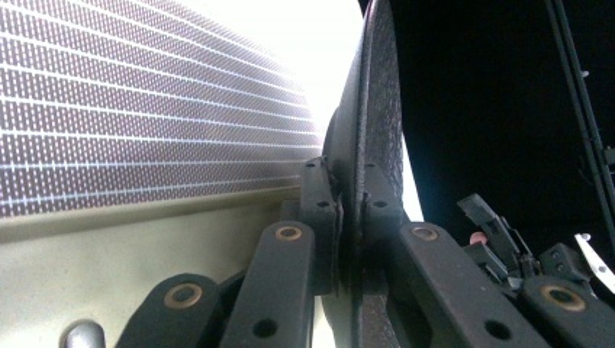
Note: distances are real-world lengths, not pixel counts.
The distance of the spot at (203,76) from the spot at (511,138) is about 1.094 metres.
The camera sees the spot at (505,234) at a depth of 0.361 metres.
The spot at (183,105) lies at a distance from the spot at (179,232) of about 0.072 metres.
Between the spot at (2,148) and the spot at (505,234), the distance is 0.427 metres.
